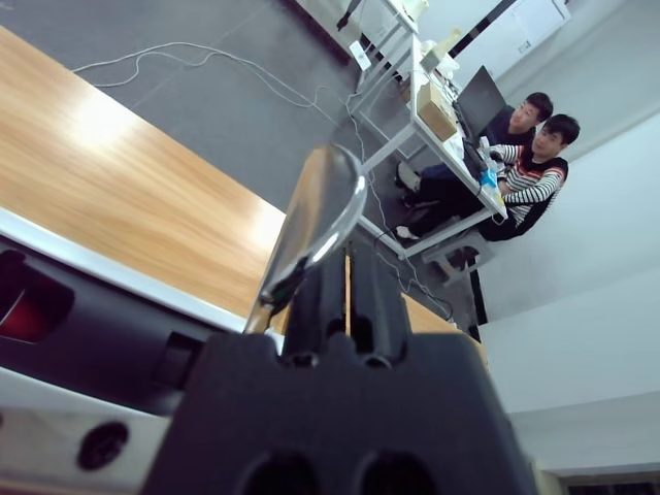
Camera distance of the point at (573, 351), in centimeters? Say it as you would aloud. one hundred ninety-three centimetres
I'd like to know the distance between the point at (573, 351) and the point at (627, 118). Give it in centimeters. Say it as you would aloud. two hundred ten centimetres
What's the camera-distance offset of the point at (373, 78) beyond the point at (533, 158), in centimeters? Say it as you would aloud. one hundred sixteen centimetres
How far does the point at (627, 118) lie from the point of view of this shot, in centimeters? Say it as you would aloud. two hundred fifty-one centimetres
Which one's further back, the point at (532, 180) or the point at (493, 327)? the point at (493, 327)
what is distance of the point at (426, 241) to the camera
Give it in centimeters. Say it as you would aloud. two hundred thirteen centimetres
